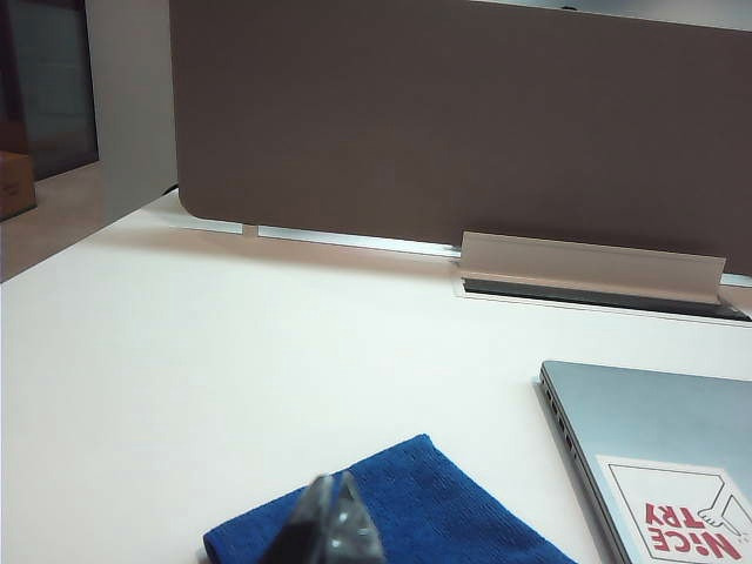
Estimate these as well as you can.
In a mirrored copy of this image, which would be further right, the rag at <400, 511> or the laptop at <658, 436>? -> the rag
If the gripper pushed the laptop at <658, 436> sideways away from itself, which way would the laptop at <658, 436> slide, right or left, from the camera's view? -> right
